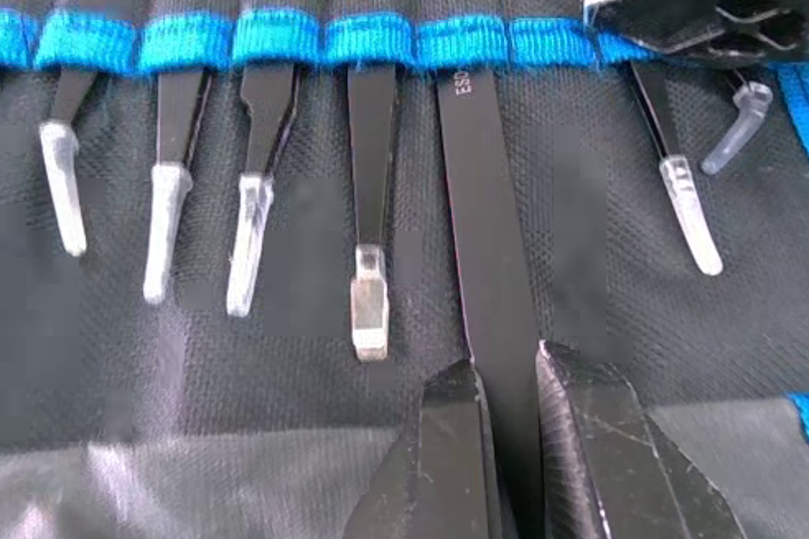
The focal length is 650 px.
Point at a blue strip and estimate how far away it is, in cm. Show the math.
Location: (79, 38)
Edge pixels: (41, 38), (133, 44)
Apparent span = sqrt((133 - 41)^2 + (44 - 38)^2) = 92 px
True span: about 1.7 cm
Depth = focal length * true span / apparent span = 650 * 1.7 / 92 = 12.0 cm
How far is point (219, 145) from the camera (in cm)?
12.1
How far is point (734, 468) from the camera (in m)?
0.105
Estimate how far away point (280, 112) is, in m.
0.119
